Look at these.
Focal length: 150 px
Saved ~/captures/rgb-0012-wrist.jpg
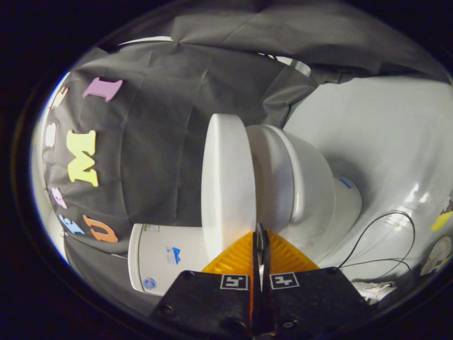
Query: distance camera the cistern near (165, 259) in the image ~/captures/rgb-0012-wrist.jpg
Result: Roughly 38.6 cm.
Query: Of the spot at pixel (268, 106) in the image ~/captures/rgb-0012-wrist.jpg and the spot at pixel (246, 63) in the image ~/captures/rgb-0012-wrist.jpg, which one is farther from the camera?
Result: The spot at pixel (268, 106) in the image ~/captures/rgb-0012-wrist.jpg.
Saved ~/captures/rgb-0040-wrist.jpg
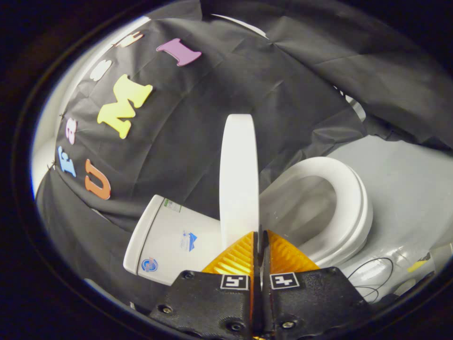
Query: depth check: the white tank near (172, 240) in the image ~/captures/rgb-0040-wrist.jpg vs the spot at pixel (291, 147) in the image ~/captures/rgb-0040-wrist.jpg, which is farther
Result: The spot at pixel (291, 147) in the image ~/captures/rgb-0040-wrist.jpg.
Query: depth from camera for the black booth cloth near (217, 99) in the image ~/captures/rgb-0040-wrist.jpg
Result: Roughly 80.0 cm.
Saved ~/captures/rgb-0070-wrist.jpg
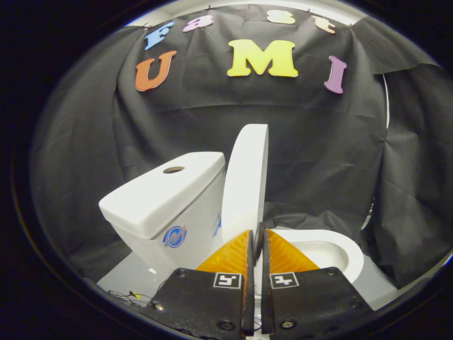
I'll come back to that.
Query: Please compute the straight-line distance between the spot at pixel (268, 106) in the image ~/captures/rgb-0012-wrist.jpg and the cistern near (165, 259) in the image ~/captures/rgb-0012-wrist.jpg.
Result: Roughly 106.0 cm.
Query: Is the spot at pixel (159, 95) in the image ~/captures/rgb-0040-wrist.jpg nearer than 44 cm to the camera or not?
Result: Nope.
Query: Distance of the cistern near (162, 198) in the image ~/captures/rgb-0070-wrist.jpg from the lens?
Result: Roughly 18.2 cm.
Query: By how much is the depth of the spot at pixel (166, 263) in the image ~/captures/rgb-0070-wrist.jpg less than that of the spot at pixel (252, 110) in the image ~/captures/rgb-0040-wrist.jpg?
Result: 67.6 cm.
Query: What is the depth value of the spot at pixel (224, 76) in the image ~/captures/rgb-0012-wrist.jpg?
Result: Roughly 72.5 cm.
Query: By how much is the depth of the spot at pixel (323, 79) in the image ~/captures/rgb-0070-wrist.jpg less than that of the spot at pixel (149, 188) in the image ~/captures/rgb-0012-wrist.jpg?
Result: 34.4 cm.
